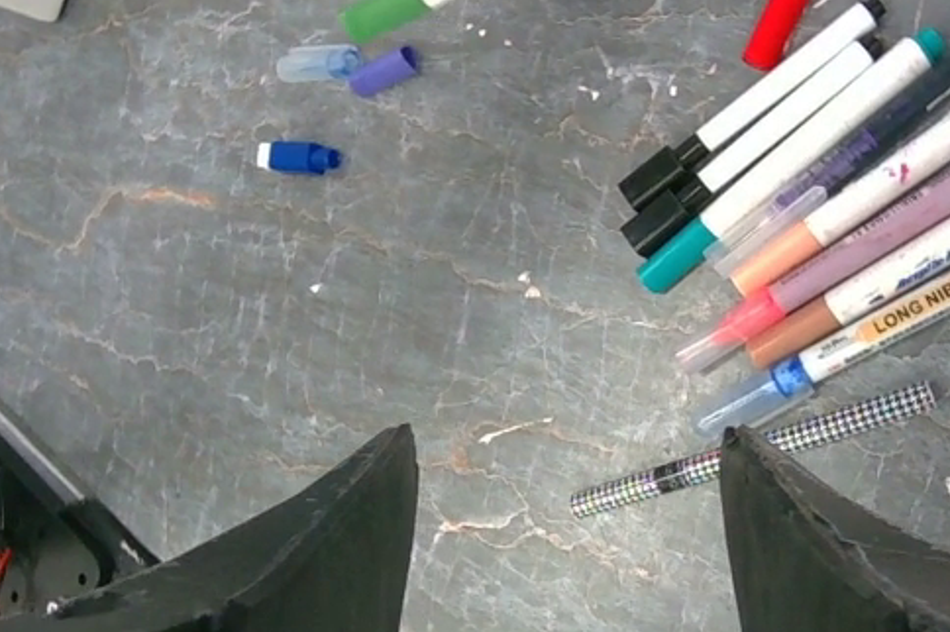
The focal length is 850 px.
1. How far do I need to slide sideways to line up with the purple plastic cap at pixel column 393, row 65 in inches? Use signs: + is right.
-3.0
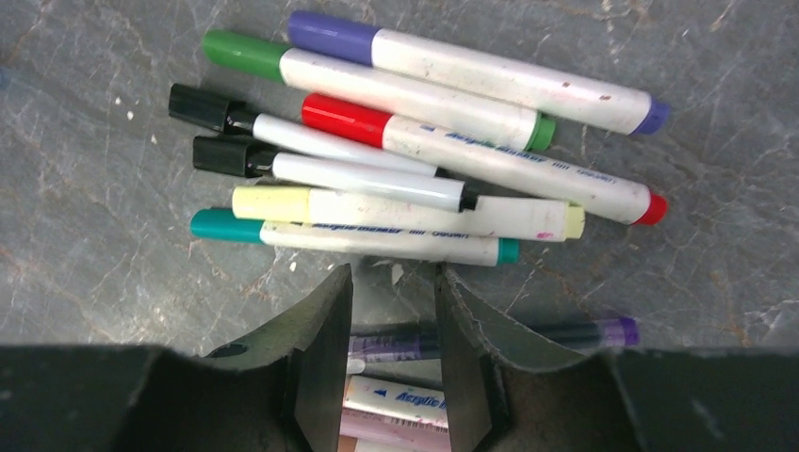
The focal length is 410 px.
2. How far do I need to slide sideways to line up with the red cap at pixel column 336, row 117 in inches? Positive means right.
-0.7
